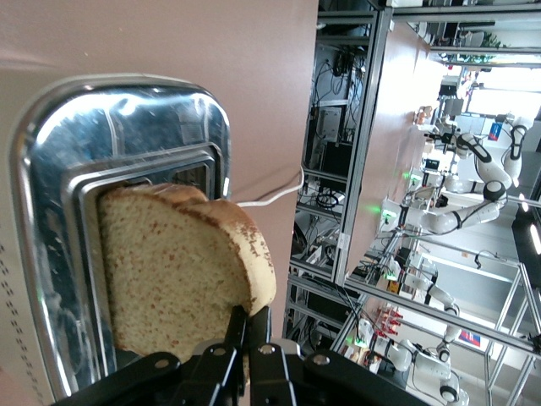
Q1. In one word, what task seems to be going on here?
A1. Toasting

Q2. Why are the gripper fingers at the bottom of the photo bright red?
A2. The gripper fingers are black, not bright red.

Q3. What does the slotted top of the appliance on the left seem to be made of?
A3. It seems to be made of shiny metal.

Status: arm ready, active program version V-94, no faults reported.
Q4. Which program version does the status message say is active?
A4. The active program version is V-94.

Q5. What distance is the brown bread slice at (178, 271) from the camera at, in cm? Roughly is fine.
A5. Approximately 17 centimetres

